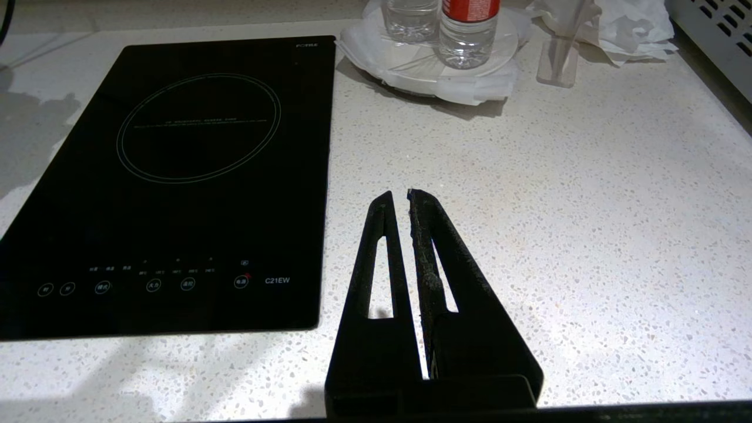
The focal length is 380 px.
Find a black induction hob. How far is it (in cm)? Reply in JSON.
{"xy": [163, 239], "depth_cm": 35.7}
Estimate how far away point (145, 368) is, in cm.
29.6
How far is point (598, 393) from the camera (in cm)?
27.6
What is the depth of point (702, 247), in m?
0.34
